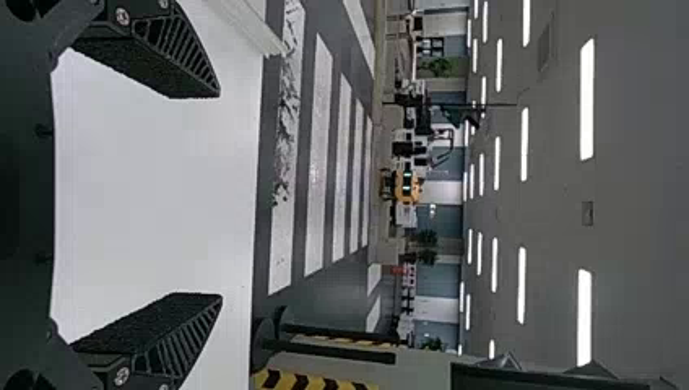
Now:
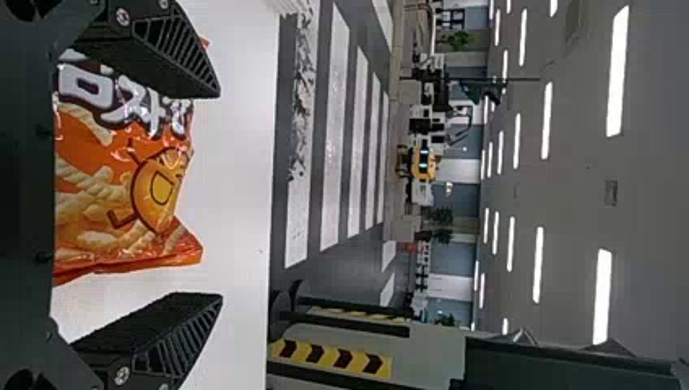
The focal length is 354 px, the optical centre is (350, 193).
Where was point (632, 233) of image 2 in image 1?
[609, 253]
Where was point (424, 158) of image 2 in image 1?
[408, 181]
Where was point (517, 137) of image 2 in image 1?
[497, 159]
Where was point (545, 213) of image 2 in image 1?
[527, 234]
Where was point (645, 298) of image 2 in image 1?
[625, 317]
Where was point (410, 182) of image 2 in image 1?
[394, 205]
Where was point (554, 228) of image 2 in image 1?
[536, 248]
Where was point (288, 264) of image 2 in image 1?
[272, 290]
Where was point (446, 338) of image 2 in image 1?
[431, 365]
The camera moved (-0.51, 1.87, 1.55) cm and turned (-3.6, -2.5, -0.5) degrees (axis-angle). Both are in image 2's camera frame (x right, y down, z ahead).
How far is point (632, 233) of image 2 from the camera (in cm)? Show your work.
Match in image 1: (609, 253)
Lens distortion: small
Without the rotation = (609, 253) rotated by (3.6, 2.5, 0.5) degrees = (631, 234)
Parallax in x = 631 − 632 = -1 px, too small to triangulate
Depth by eye ≈ 308.1 cm
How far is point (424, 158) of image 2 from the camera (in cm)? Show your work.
Match in image 1: (408, 181)
Lens distortion: small
Without the rotation = (408, 181) rotated by (3.6, 2.5, 0.5) degrees = (424, 159)
Parallax in y = 159 − 158 = 1 px, too small to triangulate
Depth by eye ≈ 688.9 cm
